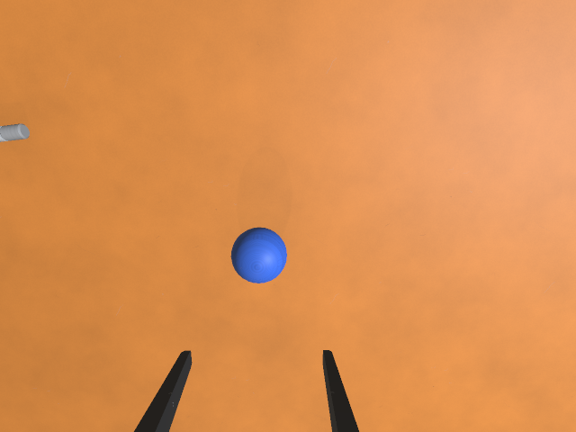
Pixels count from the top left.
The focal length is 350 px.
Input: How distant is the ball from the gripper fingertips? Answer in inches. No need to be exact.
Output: About 4 inches.
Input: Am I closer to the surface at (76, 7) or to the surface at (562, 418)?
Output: The surface at (76, 7).
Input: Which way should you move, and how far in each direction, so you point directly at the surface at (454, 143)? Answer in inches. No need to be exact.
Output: Right 5 inches; up 3 inches.
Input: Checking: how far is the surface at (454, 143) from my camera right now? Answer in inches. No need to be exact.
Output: About 10 inches.
